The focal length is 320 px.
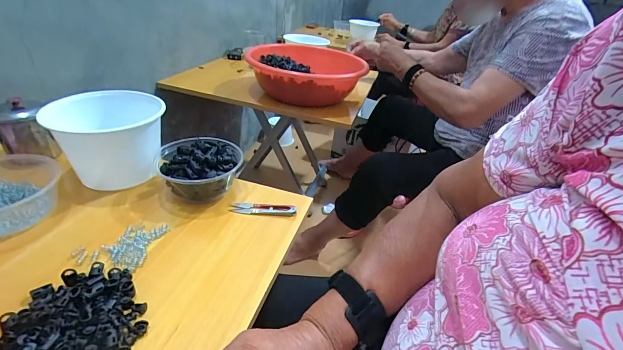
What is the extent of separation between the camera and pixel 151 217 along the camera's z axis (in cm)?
46.4

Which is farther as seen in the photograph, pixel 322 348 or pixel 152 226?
pixel 152 226

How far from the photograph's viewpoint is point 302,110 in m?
0.88

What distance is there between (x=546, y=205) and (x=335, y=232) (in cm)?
88.8

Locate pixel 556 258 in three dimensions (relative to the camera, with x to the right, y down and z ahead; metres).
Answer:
(0.122, 0.042, 0.161)

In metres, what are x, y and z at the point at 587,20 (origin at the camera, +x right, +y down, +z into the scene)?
(0.620, -0.346, 0.724)

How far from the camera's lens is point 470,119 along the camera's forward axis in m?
0.77

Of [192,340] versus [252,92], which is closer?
[192,340]

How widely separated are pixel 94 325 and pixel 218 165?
0.25m

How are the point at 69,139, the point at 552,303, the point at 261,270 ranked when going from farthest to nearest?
1. the point at 69,139
2. the point at 261,270
3. the point at 552,303

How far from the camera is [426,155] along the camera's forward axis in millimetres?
947

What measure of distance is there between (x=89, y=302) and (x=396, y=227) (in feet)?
1.08

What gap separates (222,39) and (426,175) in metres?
0.85

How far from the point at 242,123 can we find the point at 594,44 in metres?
1.36

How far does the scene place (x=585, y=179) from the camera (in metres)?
0.17

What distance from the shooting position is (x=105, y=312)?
0.33 meters

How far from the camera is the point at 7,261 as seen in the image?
0.38 m

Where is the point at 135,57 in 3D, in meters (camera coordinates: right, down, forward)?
(-0.503, -0.336, 0.921)

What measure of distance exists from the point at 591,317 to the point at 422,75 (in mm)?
796

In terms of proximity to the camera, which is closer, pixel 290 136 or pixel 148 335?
pixel 148 335

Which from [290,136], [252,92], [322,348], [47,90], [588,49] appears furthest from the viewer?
[290,136]

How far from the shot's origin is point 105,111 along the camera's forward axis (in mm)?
511

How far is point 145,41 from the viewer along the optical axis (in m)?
0.94
